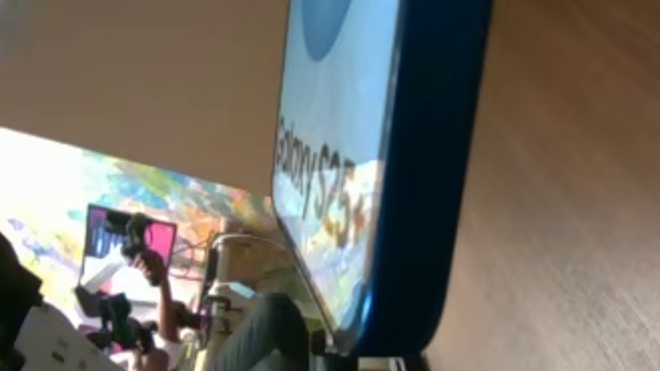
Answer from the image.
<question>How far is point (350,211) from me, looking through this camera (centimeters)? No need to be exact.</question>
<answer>That's 6 centimeters.</answer>
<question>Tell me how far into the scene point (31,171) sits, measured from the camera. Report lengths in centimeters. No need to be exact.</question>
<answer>About 280 centimeters.</answer>
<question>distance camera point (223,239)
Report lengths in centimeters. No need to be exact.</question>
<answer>267 centimeters.</answer>
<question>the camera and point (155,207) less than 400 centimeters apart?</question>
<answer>Yes</answer>
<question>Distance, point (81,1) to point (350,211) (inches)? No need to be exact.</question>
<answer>I'd say 31 inches.</answer>
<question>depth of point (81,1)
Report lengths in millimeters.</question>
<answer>It's about 766 millimeters away.</answer>
